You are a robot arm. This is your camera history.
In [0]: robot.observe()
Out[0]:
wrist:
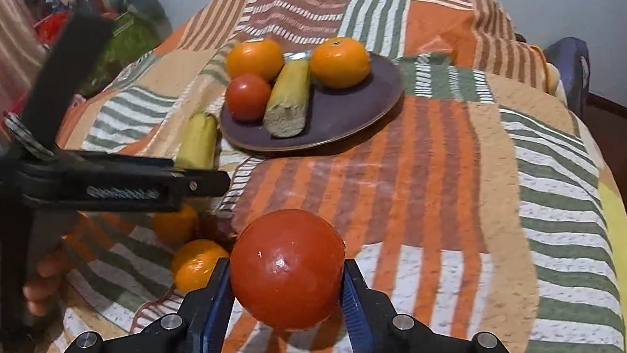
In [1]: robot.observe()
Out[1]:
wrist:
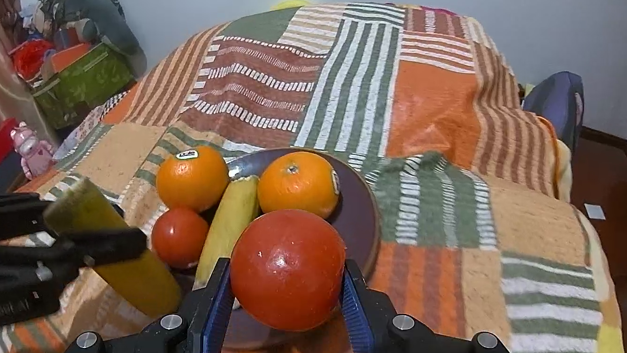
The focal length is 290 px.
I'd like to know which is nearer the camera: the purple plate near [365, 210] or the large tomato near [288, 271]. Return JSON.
{"value": "large tomato"}

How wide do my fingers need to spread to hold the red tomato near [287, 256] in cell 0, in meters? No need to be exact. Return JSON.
{"value_m": 0.04}

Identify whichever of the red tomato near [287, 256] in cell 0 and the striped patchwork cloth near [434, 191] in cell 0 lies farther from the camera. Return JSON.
{"value": "striped patchwork cloth"}

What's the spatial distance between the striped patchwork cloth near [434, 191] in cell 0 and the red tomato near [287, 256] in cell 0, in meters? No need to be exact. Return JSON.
{"value_m": 0.14}

